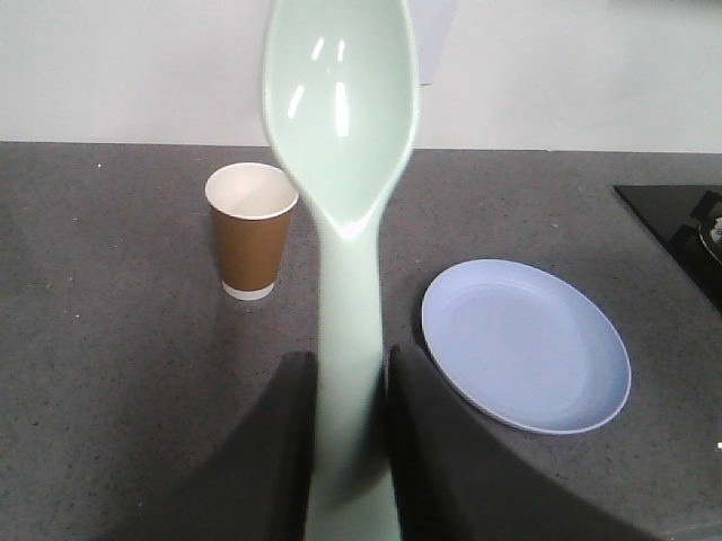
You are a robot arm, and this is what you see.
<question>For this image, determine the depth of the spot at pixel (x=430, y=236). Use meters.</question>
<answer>0.732 metres</answer>
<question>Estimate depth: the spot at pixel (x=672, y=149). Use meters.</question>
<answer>1.005 metres</answer>
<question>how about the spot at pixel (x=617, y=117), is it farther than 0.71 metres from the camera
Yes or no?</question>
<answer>Yes</answer>
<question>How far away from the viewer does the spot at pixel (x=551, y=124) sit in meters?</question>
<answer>0.910 metres</answer>
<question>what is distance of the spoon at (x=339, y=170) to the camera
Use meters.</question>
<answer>0.132 metres</answer>
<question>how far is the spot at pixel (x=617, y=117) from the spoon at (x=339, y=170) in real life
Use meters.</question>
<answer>0.935 metres</answer>
